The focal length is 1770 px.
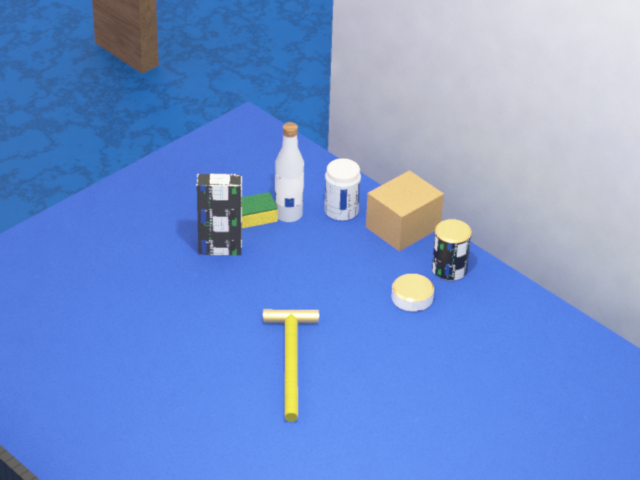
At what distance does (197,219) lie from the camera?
3.647 metres

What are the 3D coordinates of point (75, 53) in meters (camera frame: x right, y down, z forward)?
(-0.793, -0.605, 5.739)

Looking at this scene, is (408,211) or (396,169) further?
(396,169)

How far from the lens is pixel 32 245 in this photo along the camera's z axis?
12.197 ft

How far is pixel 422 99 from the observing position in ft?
13.537

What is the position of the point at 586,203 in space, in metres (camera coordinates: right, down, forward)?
(0.584, -0.080, 3.875)

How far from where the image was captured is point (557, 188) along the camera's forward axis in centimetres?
392.2

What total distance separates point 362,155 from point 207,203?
85.4cm

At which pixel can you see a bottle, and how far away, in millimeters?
[289,177], 3722 millimeters

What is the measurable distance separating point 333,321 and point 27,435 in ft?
2.168

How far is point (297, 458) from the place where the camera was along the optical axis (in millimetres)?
3270

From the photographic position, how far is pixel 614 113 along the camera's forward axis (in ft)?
12.105

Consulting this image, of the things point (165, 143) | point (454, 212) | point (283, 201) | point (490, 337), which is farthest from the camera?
point (165, 143)

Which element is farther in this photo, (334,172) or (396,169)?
(396,169)

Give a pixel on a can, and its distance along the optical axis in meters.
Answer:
[412,292], 3.581 meters

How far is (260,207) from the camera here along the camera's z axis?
148.49 inches

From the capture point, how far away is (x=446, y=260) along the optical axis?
362.8 cm

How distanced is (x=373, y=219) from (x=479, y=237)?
0.518 m

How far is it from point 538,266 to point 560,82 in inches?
20.14
